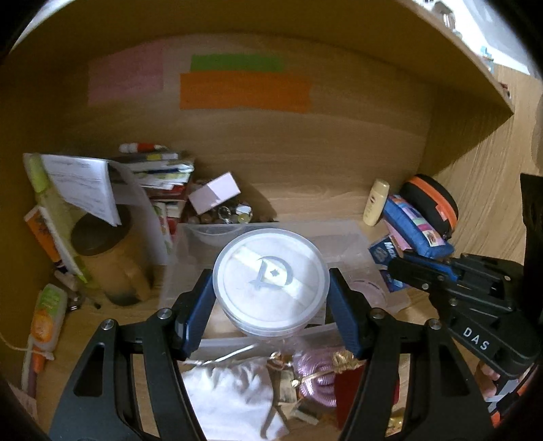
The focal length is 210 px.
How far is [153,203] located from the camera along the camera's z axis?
0.236 metres

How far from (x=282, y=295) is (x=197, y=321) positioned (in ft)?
0.144

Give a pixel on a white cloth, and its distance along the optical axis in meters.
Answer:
(234, 397), 0.120 meters

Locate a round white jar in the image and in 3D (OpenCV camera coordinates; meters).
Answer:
(270, 282), at (0.000, 0.032, 0.104)

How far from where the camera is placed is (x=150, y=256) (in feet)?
0.915

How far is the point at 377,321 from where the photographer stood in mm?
68

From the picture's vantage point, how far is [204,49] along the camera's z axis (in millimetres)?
220

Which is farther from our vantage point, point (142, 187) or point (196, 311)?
point (142, 187)

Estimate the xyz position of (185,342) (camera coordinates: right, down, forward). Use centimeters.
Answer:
(-3.3, 4.6, 6.4)

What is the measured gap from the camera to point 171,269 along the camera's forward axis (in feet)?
0.635

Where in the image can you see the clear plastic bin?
(343,234)

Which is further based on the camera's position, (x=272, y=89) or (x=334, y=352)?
(x=272, y=89)

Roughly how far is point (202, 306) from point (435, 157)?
0.520 metres

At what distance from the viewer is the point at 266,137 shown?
0.327m

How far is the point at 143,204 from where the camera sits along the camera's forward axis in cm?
21.9

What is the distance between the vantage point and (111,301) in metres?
0.207

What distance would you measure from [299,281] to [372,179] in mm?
390

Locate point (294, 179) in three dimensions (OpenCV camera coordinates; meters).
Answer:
(0.043, -0.075, 0.381)

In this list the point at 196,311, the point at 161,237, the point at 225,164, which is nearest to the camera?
the point at 196,311

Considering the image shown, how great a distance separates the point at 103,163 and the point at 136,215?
118mm
